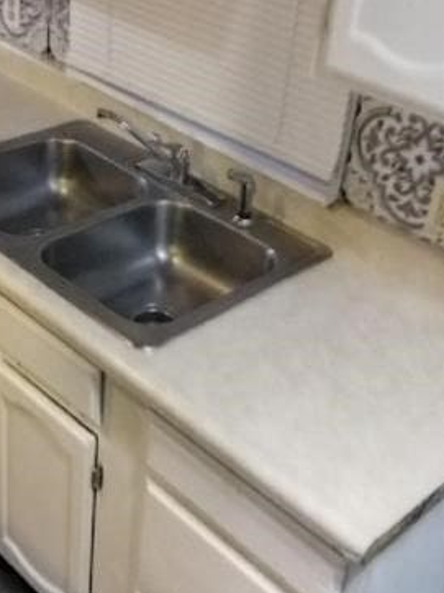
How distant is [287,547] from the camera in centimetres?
134

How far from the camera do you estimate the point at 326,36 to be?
1299 mm

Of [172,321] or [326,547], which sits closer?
[326,547]

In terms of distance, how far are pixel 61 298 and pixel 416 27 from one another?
0.75 meters

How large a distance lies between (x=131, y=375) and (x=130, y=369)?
12 millimetres

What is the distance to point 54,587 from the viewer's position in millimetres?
1897

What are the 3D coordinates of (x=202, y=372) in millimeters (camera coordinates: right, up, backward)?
(-32, -119, -1469)

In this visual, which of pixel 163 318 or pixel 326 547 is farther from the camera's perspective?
pixel 163 318

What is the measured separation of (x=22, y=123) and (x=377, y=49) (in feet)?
3.87

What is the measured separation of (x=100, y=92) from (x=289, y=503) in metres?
1.23

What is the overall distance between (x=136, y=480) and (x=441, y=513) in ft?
1.62

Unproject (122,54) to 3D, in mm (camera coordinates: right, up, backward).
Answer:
(-226, 549, -2051)

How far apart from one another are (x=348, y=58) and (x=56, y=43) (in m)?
1.18

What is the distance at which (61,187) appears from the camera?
216 centimetres

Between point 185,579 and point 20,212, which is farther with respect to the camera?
point 20,212

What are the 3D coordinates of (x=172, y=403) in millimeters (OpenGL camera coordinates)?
(-75, -160, -1400)

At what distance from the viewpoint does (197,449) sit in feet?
4.66

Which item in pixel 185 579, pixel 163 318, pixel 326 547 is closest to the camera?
pixel 326 547

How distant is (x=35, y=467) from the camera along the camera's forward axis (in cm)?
180

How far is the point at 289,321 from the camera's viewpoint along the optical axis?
5.29ft

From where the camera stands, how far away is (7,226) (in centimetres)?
208

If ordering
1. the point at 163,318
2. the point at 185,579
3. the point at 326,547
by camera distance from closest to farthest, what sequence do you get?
the point at 326,547, the point at 185,579, the point at 163,318

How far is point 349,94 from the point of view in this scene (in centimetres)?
169
